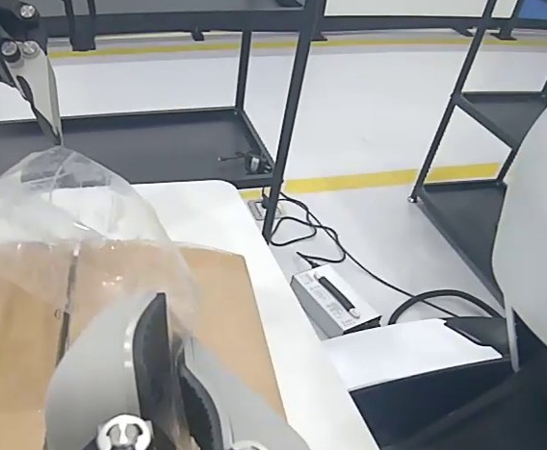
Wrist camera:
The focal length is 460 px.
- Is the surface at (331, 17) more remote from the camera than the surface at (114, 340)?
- Yep
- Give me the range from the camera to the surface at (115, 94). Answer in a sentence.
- Its depth is about 2.38 metres.
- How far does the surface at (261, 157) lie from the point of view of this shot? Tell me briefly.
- Depth: 1.19 metres.
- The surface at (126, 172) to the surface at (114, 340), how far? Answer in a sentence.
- I'd say 1.05 metres.
